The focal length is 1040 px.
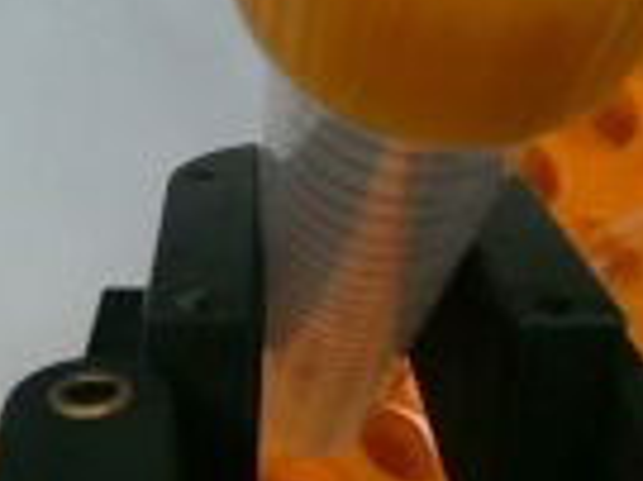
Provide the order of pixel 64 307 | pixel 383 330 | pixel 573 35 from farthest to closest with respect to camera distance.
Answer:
pixel 64 307
pixel 383 330
pixel 573 35

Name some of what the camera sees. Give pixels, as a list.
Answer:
- clear orange-capped tube [416, 83]

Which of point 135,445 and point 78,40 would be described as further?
point 78,40

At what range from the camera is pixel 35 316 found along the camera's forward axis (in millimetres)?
219

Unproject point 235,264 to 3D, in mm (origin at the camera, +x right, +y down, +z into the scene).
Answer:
(-7, 2, 82)

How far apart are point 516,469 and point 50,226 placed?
0.168 m

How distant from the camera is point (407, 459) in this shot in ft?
0.563

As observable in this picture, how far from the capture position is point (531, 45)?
0.133ft

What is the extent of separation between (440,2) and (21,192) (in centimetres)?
20.4

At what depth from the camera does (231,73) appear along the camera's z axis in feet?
0.811

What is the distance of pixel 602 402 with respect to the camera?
0.250 ft

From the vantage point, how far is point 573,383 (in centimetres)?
7.6

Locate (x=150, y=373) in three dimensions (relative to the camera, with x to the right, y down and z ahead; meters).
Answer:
(-0.012, 0.009, 0.072)

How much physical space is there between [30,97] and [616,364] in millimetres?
191

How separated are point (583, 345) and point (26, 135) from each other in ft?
0.607

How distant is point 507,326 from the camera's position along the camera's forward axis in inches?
3.00

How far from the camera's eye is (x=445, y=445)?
0.302ft
